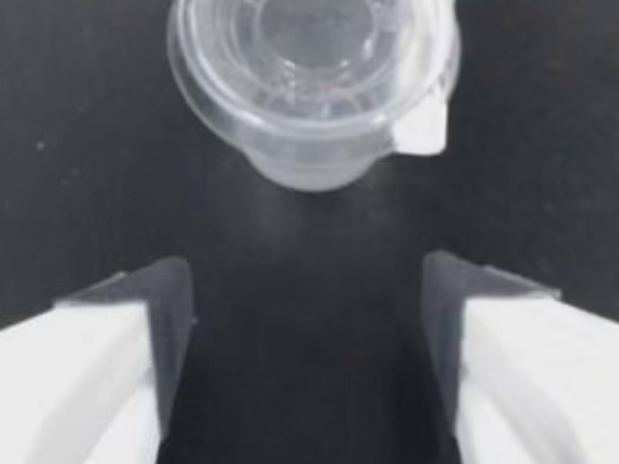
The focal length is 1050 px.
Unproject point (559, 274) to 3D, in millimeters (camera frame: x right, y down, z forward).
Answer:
(43, 7, 181)

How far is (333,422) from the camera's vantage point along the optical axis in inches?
6.69

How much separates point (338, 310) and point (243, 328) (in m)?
0.016

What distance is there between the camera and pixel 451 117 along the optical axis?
0.194 m

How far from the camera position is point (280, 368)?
6.84 inches

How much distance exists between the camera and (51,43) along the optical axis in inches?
7.92

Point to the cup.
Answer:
(315, 40)

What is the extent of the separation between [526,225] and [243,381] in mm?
57

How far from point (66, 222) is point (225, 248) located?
2.9cm

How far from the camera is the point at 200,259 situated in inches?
7.16

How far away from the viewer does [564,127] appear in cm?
19.4

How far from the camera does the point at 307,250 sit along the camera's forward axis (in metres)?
0.183

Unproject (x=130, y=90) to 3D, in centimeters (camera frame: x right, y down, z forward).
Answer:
(-3.4, -2.6, 19.6)

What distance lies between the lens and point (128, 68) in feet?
0.652
